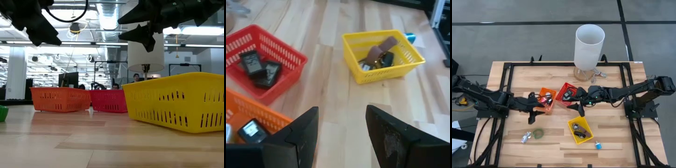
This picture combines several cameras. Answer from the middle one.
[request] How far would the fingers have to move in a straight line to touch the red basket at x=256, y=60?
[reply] Approximately 10.1 inches.
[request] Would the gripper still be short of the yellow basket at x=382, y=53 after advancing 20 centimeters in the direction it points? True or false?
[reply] true
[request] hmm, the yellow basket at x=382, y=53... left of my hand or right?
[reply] Right for the yellow basket at x=382, y=53.
